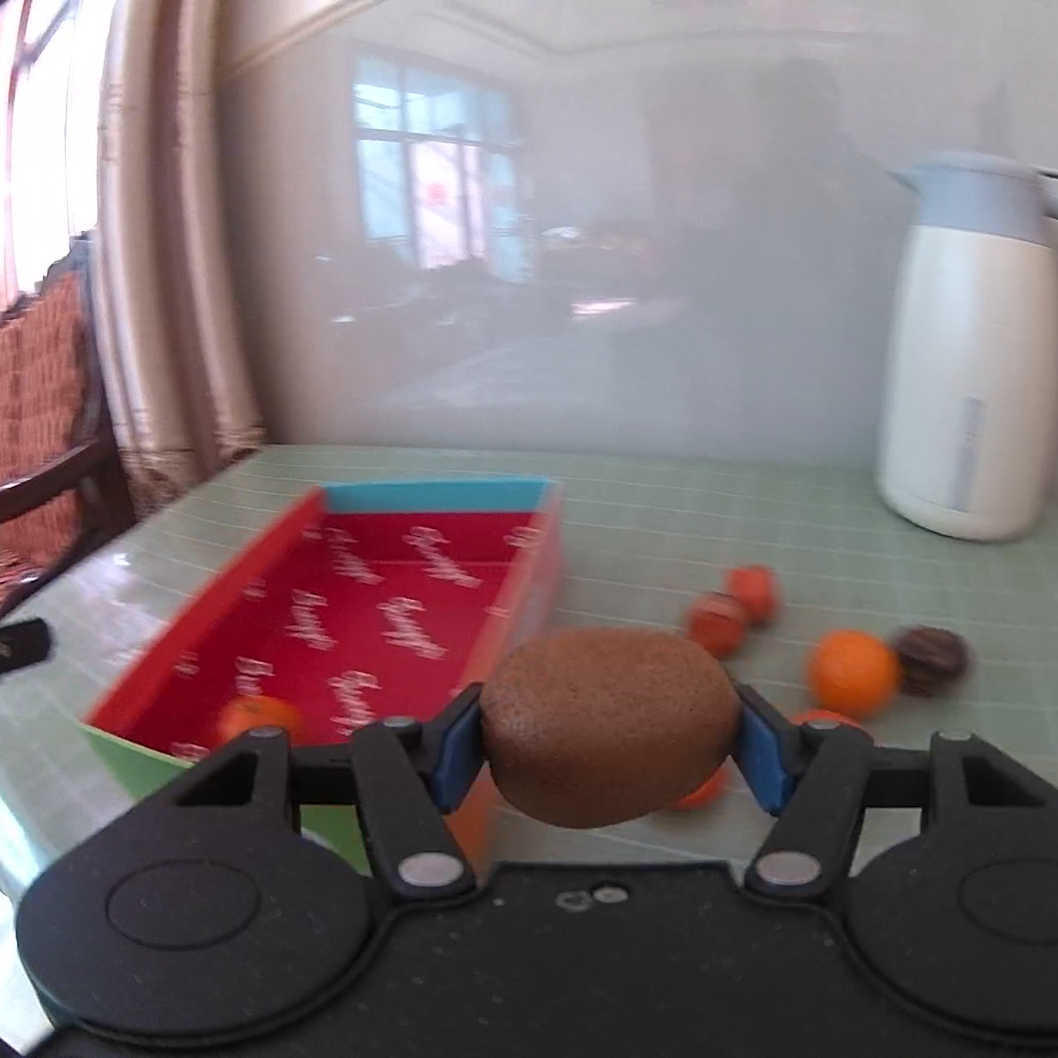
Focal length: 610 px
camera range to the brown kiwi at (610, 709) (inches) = 4.1
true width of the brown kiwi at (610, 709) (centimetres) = 4.8
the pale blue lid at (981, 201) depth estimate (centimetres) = 28.0
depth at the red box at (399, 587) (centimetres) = 36.5
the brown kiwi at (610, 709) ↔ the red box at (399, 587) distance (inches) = 11.6
